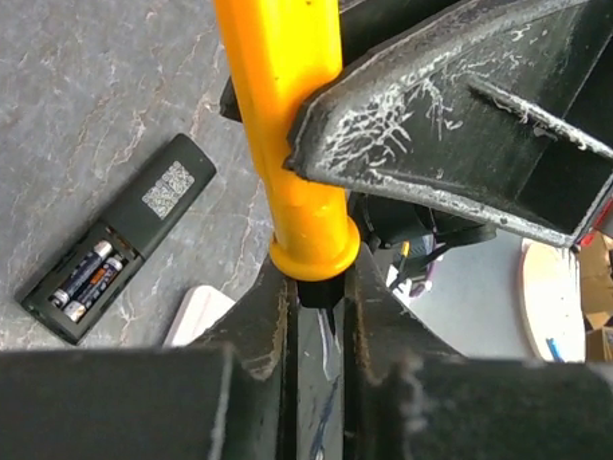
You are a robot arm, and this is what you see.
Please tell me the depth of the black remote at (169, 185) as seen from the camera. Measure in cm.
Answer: I'd say 34.6 centimeters.
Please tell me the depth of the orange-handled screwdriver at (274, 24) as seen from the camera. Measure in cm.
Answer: I'd say 6.7 centimeters.
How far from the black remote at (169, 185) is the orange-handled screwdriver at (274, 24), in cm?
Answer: It's about 29.7 centimeters.
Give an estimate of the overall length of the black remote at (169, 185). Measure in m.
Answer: About 0.148 meters, I think.
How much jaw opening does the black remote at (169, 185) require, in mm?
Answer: Close to 37 millimeters.
